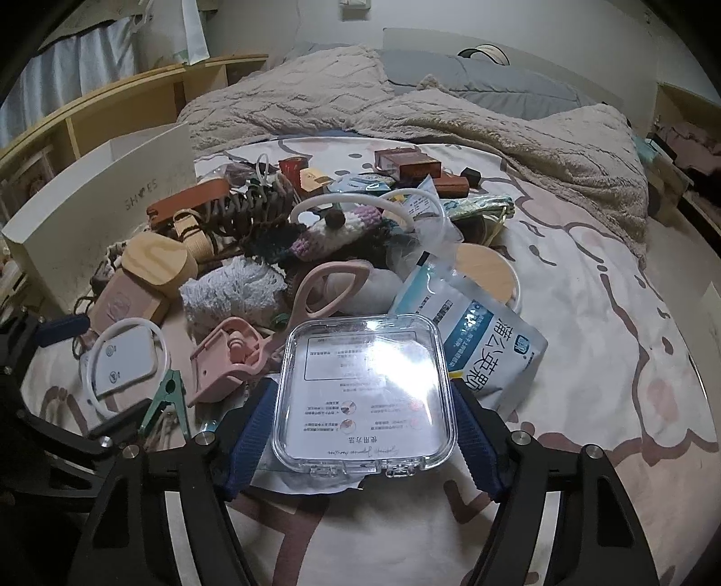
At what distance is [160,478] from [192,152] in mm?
453

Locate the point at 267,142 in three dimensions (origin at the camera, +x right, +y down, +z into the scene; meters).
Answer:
(-0.205, -0.362, 0.495)

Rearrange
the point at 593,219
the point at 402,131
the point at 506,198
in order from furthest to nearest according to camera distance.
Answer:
the point at 402,131, the point at 593,219, the point at 506,198

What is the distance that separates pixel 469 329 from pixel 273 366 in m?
0.103

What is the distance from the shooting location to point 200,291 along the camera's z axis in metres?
0.157

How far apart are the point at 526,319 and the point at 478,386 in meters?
0.089

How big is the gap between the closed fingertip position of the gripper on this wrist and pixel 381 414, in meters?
0.026

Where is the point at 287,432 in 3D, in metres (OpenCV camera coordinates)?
(-0.030, 0.048, 0.099)

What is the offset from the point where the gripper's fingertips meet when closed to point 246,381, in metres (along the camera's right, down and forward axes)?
(-0.061, 0.000, 0.002)

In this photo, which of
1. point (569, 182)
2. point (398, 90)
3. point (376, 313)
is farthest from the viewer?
point (398, 90)

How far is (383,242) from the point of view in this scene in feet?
0.547

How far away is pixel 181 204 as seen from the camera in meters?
0.248

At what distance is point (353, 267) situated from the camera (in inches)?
5.12

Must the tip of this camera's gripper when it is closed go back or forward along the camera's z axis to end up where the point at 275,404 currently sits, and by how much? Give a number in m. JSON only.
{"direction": "back", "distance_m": 0.023}

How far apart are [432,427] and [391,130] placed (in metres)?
0.570

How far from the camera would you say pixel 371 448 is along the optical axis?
0.311ft

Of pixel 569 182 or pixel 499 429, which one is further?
pixel 569 182

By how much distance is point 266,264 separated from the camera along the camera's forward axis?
0.165 meters

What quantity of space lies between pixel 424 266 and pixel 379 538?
142mm

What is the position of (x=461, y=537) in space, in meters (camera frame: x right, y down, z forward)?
(0.045, 0.104, 0.090)

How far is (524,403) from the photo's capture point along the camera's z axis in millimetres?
137

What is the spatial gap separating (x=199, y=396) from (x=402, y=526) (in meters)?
0.118

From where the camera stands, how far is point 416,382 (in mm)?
112

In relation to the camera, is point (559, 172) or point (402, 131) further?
point (402, 131)

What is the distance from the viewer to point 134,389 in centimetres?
14.2

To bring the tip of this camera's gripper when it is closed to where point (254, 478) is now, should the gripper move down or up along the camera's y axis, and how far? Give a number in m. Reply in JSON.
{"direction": "down", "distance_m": 0.040}

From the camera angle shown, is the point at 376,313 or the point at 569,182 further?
the point at 569,182
